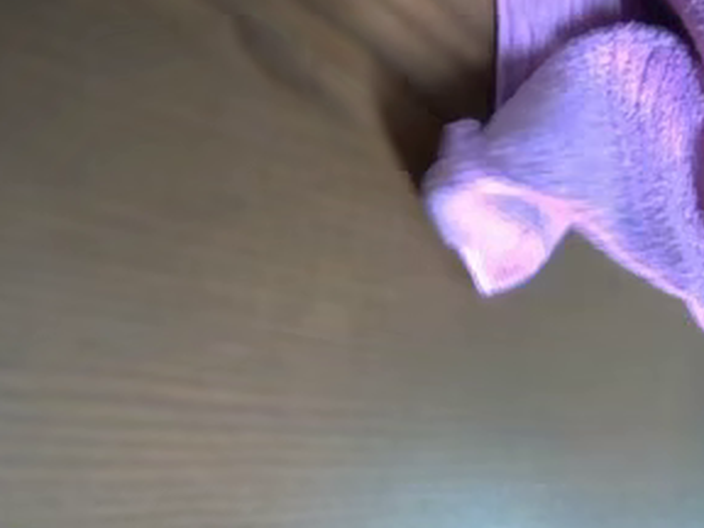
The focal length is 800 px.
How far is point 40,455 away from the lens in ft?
0.57

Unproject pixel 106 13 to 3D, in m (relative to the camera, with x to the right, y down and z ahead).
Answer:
(-0.051, -0.052, 0.173)

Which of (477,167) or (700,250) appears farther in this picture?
(700,250)

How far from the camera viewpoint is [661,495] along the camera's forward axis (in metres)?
0.40

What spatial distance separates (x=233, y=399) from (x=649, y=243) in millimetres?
130

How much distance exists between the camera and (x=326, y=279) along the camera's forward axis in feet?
0.73

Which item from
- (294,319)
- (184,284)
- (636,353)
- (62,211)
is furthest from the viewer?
(636,353)

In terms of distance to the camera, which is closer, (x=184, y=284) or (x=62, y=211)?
(x=62, y=211)

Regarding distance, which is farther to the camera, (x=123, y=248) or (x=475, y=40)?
(x=475, y=40)

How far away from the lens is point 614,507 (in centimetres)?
36.2

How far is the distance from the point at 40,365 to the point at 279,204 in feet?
0.23

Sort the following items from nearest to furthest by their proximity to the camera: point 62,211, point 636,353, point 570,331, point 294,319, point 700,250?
point 62,211
point 294,319
point 700,250
point 570,331
point 636,353

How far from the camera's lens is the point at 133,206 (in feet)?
0.60

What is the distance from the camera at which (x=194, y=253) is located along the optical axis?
0.19 metres

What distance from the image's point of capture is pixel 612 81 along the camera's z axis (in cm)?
23.5

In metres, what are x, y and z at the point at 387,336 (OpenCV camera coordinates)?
(0.011, 0.022, 0.243)

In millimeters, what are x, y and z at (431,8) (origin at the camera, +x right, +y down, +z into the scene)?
(24, -76, 238)

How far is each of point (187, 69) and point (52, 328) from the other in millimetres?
65

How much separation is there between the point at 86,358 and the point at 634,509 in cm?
29.7

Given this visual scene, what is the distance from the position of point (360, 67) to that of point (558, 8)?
0.09 m

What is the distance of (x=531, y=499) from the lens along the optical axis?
0.31 m

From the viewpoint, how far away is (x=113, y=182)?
17.8 cm

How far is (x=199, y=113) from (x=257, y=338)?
59 millimetres
